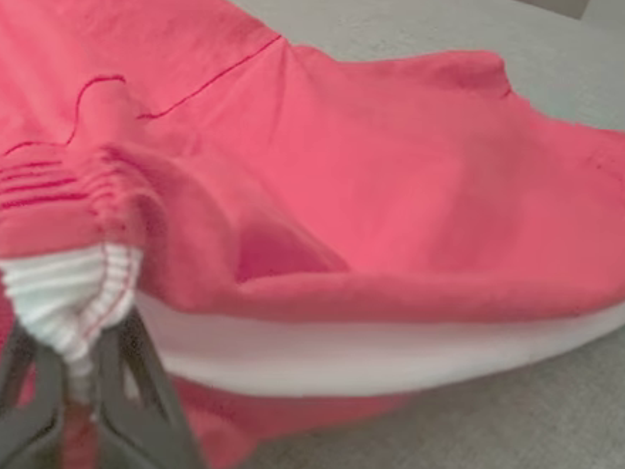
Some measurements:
What's the camera depth reading for the spot at pixel <617, 114>? -> Maybe 41 cm.
Quick one: depth of the spot at pixel <557, 368>? -> Close to 22 cm.
For this image, is the camera closer to the spot at pixel <77, 13> or not, when compared with the spot at pixel <308, 27>? Return a boolean. -> true
